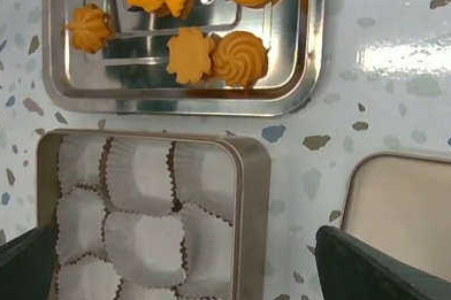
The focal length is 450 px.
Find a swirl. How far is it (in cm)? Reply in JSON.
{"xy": [239, 55], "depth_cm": 32.7}
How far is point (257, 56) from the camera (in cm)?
32.5
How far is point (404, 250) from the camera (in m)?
0.298
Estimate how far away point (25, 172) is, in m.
0.467
